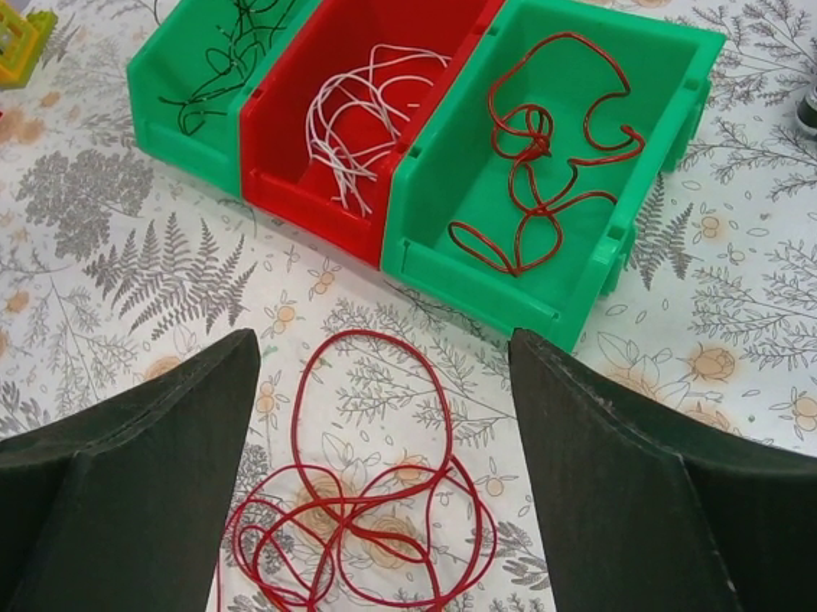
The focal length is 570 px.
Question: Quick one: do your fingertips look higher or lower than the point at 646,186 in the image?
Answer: Lower

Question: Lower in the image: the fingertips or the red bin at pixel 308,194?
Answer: The fingertips

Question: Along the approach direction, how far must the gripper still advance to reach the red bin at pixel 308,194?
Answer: ~0.189 meters

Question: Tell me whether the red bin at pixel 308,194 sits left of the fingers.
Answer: Yes

